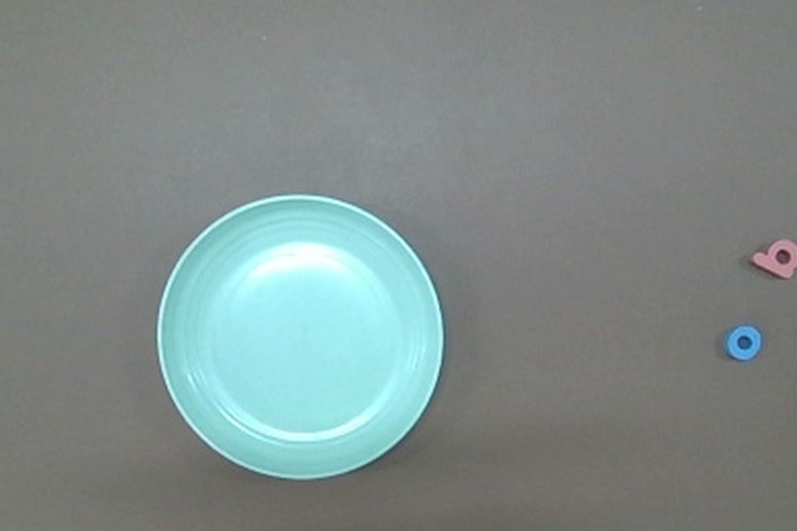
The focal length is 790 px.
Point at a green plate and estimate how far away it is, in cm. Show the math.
Position in the image: (301, 325)
Edge pixels: (158, 336), (442, 336)
Apparent span = 442 − 158 = 284 px
Actual span ≈ 19.6 cm
Depth = focal length × actual span / apparent span = 790 × 19.6 / 284 = 54.5 cm
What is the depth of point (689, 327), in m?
0.582
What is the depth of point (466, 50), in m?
0.550
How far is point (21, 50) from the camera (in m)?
0.541
